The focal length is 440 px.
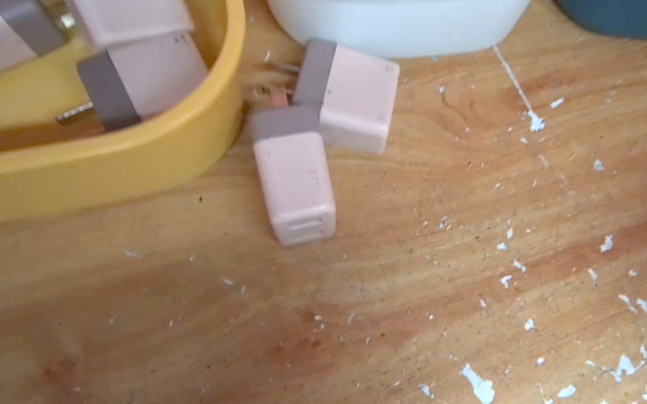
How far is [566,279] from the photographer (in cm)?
20.5

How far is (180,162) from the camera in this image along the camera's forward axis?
0.631 ft

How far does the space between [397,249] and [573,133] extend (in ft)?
0.41

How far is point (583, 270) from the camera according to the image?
206 mm

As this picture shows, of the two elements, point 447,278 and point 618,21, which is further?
point 618,21

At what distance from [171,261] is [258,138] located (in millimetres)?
67

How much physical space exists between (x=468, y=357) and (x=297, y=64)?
165mm

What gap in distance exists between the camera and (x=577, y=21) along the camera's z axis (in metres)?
0.25

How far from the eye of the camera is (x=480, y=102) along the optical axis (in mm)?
241

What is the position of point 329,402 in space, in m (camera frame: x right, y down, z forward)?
(0.004, 0.080, 0.193)

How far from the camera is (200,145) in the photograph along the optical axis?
191 mm

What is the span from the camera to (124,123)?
0.678 feet

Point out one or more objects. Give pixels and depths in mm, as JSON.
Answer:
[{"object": "yellow bin", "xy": [10, 180], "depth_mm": 170}, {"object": "counter", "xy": [79, 344], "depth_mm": 207}]

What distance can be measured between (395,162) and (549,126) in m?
0.09

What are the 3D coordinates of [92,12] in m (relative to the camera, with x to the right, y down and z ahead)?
(-0.089, -0.072, 0.215)

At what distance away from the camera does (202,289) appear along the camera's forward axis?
212mm

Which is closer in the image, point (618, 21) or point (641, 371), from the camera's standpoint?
point (641, 371)

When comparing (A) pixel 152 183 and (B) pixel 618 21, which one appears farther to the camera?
(B) pixel 618 21
